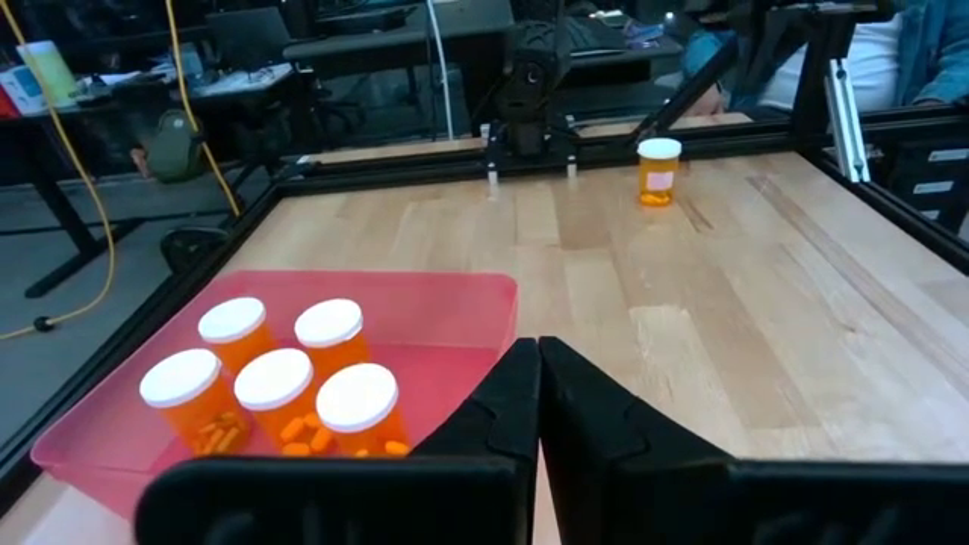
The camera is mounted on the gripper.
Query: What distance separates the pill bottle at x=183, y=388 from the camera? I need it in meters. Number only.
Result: 0.303
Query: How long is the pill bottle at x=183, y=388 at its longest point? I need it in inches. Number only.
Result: 3.1
